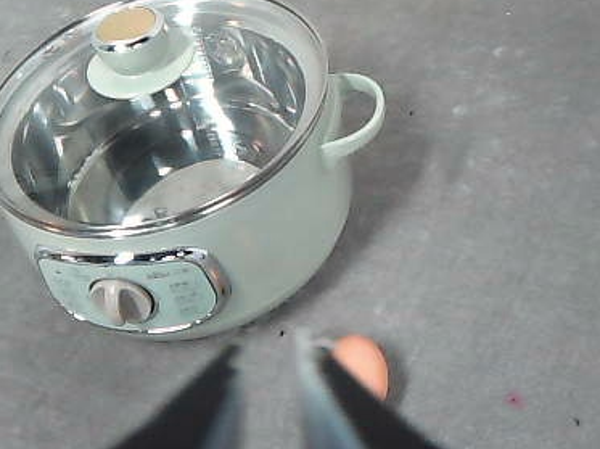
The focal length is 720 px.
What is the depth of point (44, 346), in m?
0.536
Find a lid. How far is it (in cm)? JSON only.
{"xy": [158, 108], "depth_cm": 57.1}
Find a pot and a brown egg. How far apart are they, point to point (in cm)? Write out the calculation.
Pot: at (161, 152), depth ≈ 59.4 cm
Brown egg: at (357, 353), depth ≈ 44.9 cm
Gap across the image ≈ 20.1 cm
Depth gap = 59.4 - 44.9 = 14.5 cm
Total distance = √(gap across the image² + depth gap²) = √(20.1² + 14.5²) = 24.8 cm
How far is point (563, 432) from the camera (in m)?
0.432
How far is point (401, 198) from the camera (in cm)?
57.1
